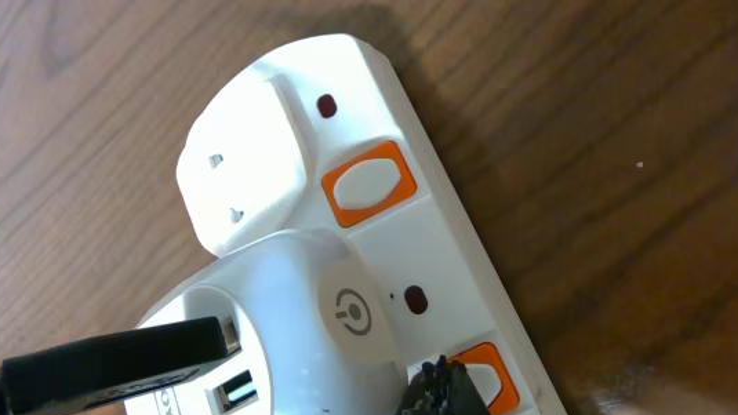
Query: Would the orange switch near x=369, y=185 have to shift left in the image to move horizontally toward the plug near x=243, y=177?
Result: Yes.
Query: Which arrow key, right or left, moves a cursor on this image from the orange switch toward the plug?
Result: Left.
